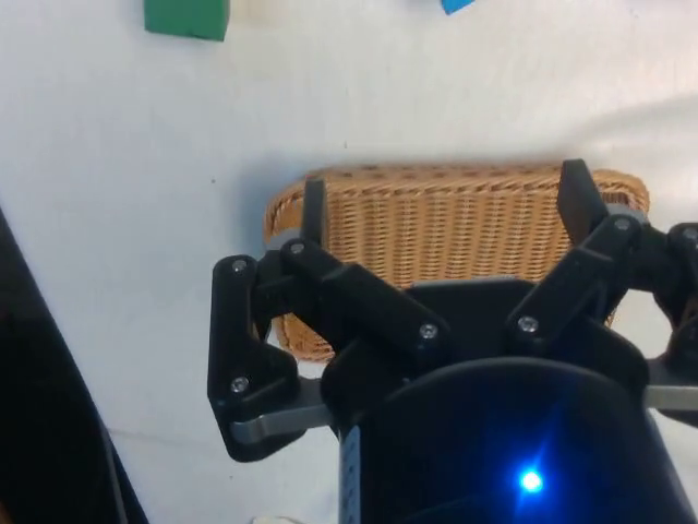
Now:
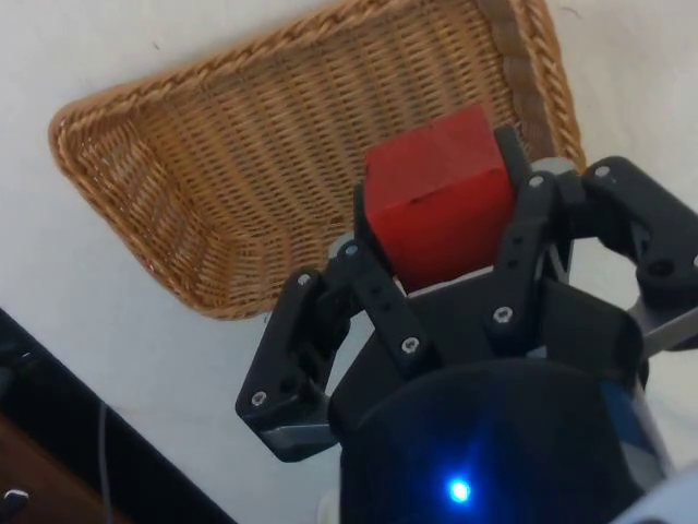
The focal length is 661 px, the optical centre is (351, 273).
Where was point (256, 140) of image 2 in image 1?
[390, 232]
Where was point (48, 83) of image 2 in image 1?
[238, 144]
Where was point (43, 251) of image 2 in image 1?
[133, 267]
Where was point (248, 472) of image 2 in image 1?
[199, 489]
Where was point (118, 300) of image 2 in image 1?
[177, 322]
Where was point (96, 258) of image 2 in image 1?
[182, 283]
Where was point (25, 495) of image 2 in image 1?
out of view
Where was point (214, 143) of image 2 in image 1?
[357, 226]
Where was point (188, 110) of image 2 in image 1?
[351, 199]
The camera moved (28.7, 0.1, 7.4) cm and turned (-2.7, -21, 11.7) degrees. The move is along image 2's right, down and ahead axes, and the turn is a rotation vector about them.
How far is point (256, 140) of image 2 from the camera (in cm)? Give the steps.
In image 1: (390, 232)
Lens distortion: small
With the camera's turn undone = (390, 232) rotated by (2.7, 21, -11.7) degrees = (635, 161)
Shift in x = 635 − 256 = 379 px
Pixels from centre = 635 − 351 = 284 px
Depth = (focal length × move right − pixels from centre × move ahead) ÷ shift = (661 × 28.7 − 284 × 7.4) ÷ 379 = (18970.7 − 2101.6) ÷ 379 = 16869.1 ÷ 379 = 44.5 cm
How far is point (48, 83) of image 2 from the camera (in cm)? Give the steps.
In image 1: (238, 144)
Lens distortion: small
With the camera's turn undone = (238, 144) rotated by (2.7, 21, -11.7) degrees = (454, 112)
Shift in x = 454 − 48 = 406 px
Pixels from centre = 454 − 351 = 103 px
Depth = (focal length × move right − pixels from centre × move ahead) ÷ shift = (661 × 28.7 − 103 × 7.4) ÷ 406 = (18970.7 − 762.2) ÷ 406 = 18208.5 ÷ 406 = 44.8 cm
